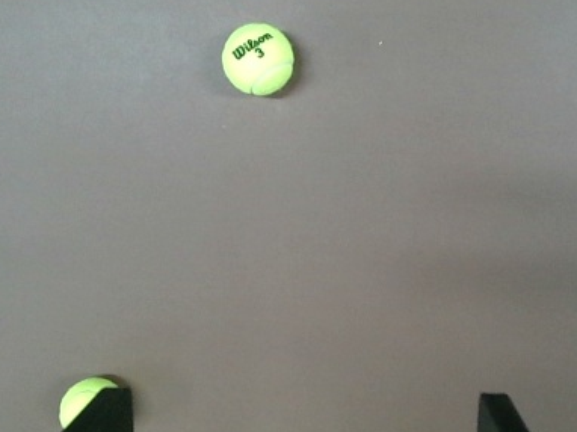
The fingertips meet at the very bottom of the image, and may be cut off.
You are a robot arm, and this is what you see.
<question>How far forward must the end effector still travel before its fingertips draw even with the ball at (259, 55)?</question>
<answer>39.8 cm.</answer>
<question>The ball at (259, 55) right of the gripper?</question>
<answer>No.</answer>
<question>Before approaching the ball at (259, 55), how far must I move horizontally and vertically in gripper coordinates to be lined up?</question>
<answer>Left by 6.9 cm, up by 16.7 cm.</answer>
